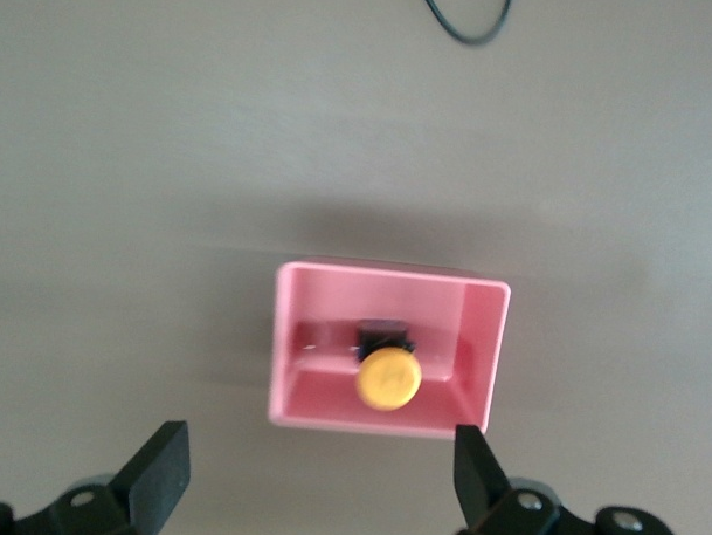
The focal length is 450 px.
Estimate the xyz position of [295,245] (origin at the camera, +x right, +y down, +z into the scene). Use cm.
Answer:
(-4.6, -1.7, 34.6)

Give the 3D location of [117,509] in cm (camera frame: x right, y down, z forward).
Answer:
(-5.6, 5.7, 10.4)

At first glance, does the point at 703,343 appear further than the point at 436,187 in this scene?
Yes

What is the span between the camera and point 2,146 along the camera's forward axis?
0.33m

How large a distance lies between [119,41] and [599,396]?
0.46 metres

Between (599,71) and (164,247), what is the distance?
0.35 m

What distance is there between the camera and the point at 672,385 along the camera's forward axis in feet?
1.23

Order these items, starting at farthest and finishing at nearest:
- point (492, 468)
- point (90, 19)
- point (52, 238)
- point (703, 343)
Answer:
point (703, 343) > point (52, 238) > point (90, 19) > point (492, 468)

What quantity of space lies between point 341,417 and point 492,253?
16.7 cm

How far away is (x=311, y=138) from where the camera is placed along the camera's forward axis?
33.1 centimetres

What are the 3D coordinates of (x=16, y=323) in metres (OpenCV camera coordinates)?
(-0.267, 0.044, 0.352)

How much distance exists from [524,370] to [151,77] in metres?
0.36

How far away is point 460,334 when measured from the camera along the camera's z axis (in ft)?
1.18

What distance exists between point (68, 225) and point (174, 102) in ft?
0.41

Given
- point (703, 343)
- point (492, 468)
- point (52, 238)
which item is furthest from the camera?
point (703, 343)

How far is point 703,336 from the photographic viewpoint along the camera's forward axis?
14.49 inches

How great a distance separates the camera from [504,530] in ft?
0.31

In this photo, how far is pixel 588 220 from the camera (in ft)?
1.14

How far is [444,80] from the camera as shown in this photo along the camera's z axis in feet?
1.07

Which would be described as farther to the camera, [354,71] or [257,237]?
[257,237]

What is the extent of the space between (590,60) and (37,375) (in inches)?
19.24

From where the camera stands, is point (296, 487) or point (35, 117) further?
point (296, 487)

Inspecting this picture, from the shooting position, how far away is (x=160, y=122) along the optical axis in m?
0.33
